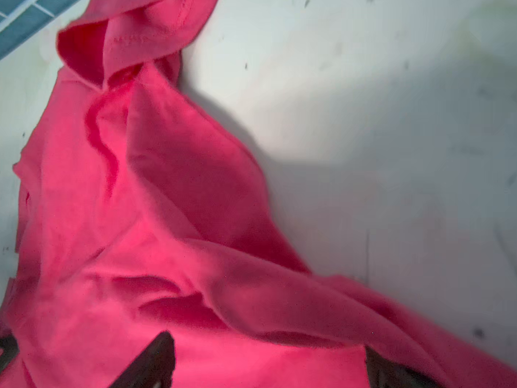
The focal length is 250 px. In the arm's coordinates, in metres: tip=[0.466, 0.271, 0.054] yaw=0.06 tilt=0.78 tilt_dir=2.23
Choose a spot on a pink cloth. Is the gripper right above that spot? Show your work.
Pink cloth: pixel (100, 239)
Spot straight below the gripper: (297, 315)
Offset right in the image ≈ -0.161 m
Offset up in the image ≈ 0.037 m
Image right, in the arm's axes = (cos(yaw), sin(yaw)) = (cos(0.06), sin(0.06)) = (0.998, 0.060)
Image up, in the arm's axes = (-sin(yaw), cos(yaw)) = (-0.060, 0.998)
Move = offset right × image right + offset up × image up = -0.161 × (0.998, 0.060) + 0.037 × (-0.060, 0.998) = (-0.163, 0.027) m
New position = tip + move = (0.466, 0.271) + (-0.163, 0.027) = (0.303, 0.298) m
Length of the move = √((-0.163)² + 0.027²) = 0.165 m
Lined up (within 0.02 m)? 0.165 ≥ 0.02, so no
